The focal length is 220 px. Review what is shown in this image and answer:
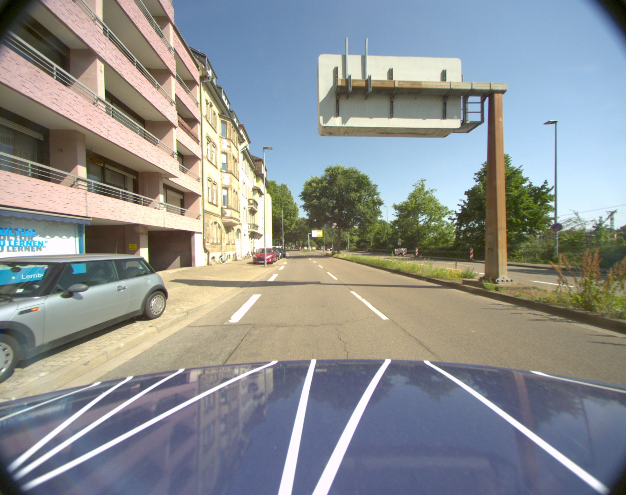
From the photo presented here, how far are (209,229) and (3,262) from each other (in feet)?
40.1

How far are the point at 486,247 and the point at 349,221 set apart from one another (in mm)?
30762

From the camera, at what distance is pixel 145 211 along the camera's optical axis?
35.6 feet

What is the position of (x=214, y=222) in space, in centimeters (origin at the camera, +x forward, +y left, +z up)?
(1915, 865, 239)

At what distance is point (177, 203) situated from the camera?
1641 cm

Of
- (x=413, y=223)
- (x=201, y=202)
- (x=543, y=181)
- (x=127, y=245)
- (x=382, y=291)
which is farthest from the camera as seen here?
(x=413, y=223)

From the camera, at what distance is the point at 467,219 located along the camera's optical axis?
78.8ft

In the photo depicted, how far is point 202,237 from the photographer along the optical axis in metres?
16.9

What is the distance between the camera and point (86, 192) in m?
7.93

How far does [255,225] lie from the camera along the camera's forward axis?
117 feet

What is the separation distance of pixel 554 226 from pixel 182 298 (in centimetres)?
2330

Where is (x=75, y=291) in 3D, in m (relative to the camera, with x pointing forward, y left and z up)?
(3.65, 3.97, -0.69)

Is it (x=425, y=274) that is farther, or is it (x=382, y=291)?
(x=425, y=274)

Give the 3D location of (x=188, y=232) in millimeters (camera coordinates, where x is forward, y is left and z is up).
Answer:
(16412, 9433, 1288)

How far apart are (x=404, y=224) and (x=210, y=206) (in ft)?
120

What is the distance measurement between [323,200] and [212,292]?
2210 cm

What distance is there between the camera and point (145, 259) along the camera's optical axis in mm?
12218

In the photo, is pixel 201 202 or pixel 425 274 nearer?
pixel 425 274

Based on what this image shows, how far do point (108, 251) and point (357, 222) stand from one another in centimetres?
2659

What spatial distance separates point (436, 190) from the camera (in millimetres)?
37775

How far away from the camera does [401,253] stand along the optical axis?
38.5 meters

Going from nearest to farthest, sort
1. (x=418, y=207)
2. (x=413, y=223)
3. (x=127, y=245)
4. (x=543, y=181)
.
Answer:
1. (x=127, y=245)
2. (x=543, y=181)
3. (x=418, y=207)
4. (x=413, y=223)

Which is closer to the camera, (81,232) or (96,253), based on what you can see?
(81,232)
